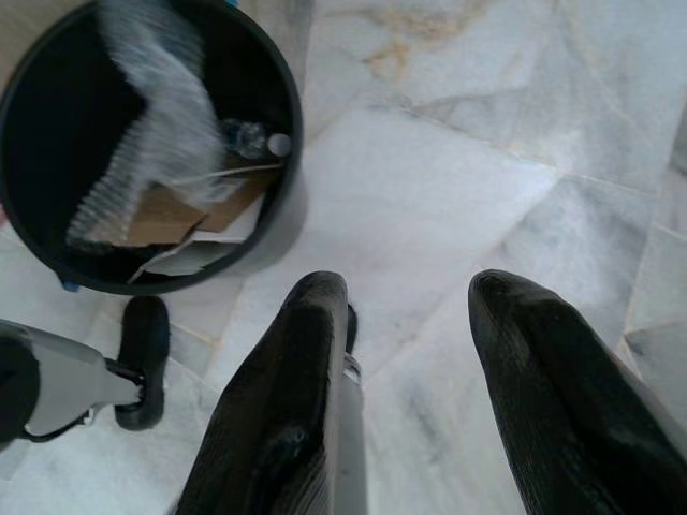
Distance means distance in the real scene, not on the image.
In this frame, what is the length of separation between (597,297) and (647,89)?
1.027ft

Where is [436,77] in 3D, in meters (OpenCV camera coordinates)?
(0.142, -0.260, 0.656)

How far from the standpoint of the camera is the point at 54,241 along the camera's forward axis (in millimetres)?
412

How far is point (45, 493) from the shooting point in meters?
0.670

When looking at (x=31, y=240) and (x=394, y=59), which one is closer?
(x=31, y=240)

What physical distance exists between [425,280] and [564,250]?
0.207 metres

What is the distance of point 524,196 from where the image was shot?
25.22 inches

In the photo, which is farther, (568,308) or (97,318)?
(97,318)

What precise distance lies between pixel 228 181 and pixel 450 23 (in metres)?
0.429

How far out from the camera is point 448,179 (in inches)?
25.40

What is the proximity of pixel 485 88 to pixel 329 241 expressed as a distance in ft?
1.077

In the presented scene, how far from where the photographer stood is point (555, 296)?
75 mm

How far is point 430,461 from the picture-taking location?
2.062 feet

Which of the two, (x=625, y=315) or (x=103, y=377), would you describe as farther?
(x=625, y=315)

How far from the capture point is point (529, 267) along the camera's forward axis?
2.083ft

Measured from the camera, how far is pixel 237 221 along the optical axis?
0.489m

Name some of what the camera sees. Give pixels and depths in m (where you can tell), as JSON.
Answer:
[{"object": "small bottle", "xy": [252, 138], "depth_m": 0.509}, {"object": "bin", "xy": [48, 150]}]

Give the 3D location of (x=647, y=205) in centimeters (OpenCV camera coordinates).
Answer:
(44.3, -6.5, 62.8)
